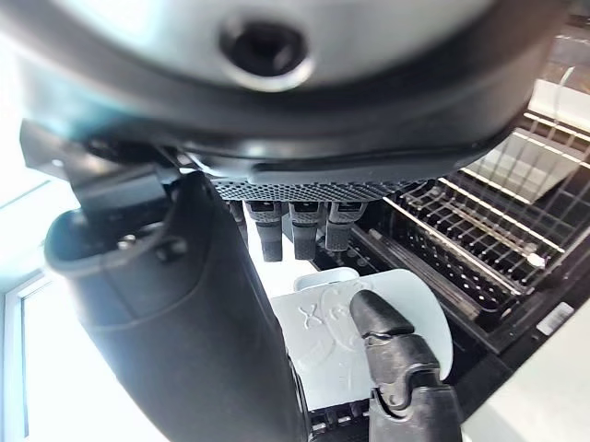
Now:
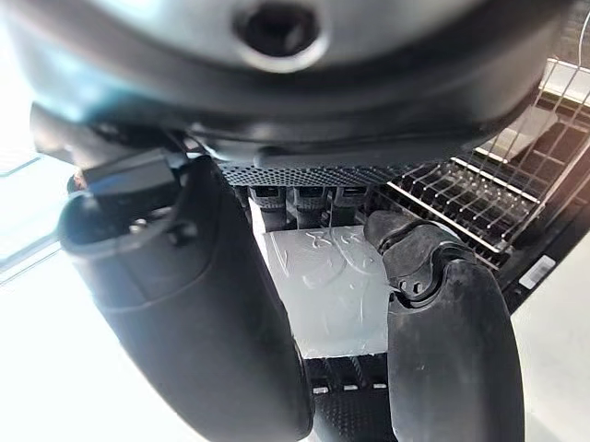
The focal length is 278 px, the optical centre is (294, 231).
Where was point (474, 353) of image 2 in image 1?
out of view
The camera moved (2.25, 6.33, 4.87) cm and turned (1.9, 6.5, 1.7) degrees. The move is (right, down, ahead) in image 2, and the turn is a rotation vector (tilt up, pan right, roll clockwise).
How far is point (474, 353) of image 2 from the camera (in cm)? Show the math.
Same point in image 1: out of view, so can't triangulate
Estimated depth: about 7.5 cm
